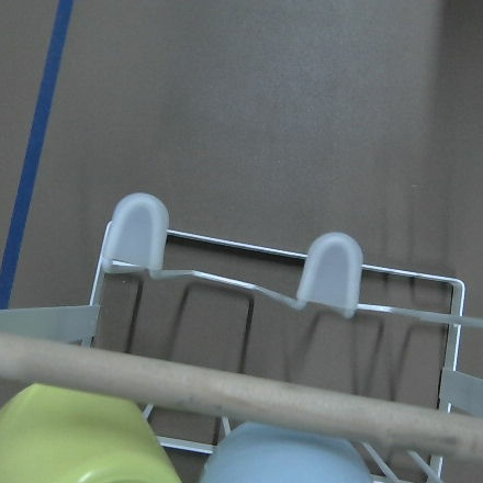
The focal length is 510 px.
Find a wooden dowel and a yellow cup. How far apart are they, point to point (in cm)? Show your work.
Wooden dowel: pixel (170, 384), depth ≈ 15.2 cm
Yellow cup: pixel (70, 458), depth ≈ 17.0 cm
Gap across the image ≈ 4.6 cm
Depth gap = 17.0 − 15.2 = 1.8 cm
Distance = √(gap across the image² + depth gap²) = √(4.6² + 1.8²) = 4.9 cm
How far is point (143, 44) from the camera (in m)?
0.342
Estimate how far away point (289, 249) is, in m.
0.331
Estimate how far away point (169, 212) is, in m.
0.332
